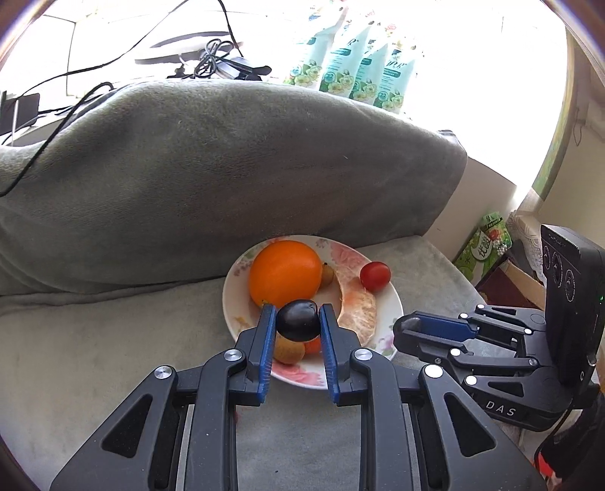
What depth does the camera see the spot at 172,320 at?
Close to 19.4 cm.
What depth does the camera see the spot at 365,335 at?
Close to 19.2 cm.
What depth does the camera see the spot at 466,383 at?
Close to 8.4 cm.
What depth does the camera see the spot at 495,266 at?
Close to 53.2 cm.
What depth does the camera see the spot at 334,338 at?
Close to 9.0 cm.
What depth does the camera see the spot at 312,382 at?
Close to 15.4 cm.
